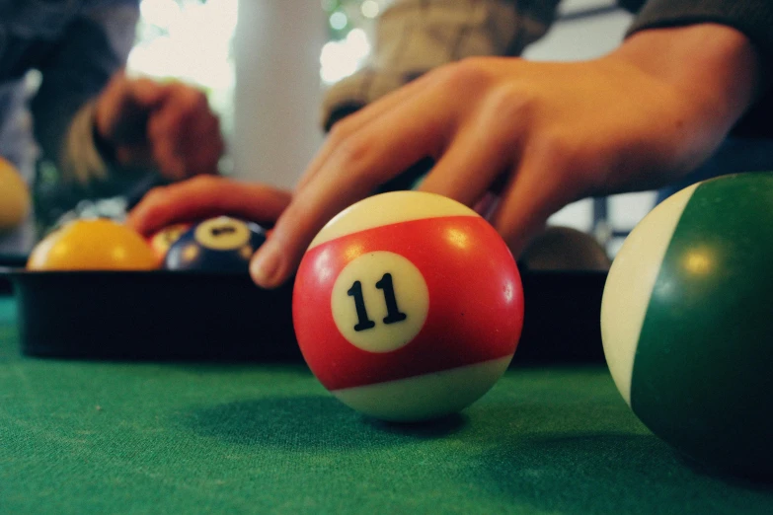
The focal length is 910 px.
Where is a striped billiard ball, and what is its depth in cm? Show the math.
Location: (408, 306)
Endpoints: (303, 257), (512, 353)
Span in pixels = sqrt((512 - 303)^2 + (353 - 257)^2) = 230 px
Actual span: about 5.7 cm
Depth = focal length * actual span / span in pixels = 910 * 5.7 / 230 = 22.6 cm
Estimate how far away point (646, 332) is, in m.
0.194
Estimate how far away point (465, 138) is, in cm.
27.2
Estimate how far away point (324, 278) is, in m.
0.229
